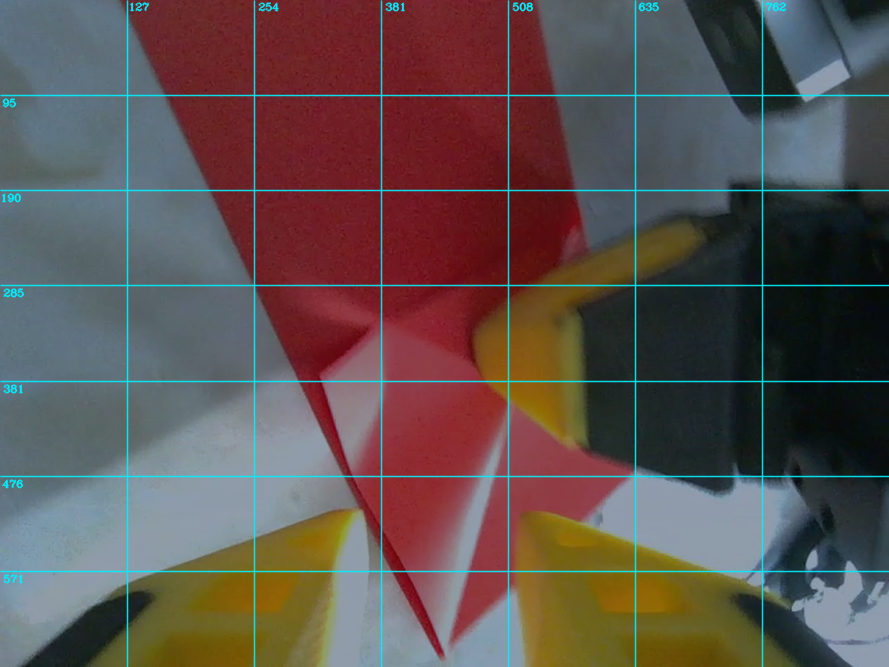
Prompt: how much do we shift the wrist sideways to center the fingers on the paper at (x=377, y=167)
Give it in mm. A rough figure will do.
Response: 15 millimeters left

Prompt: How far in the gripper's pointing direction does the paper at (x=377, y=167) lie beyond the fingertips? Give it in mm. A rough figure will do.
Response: approximately 65 millimeters

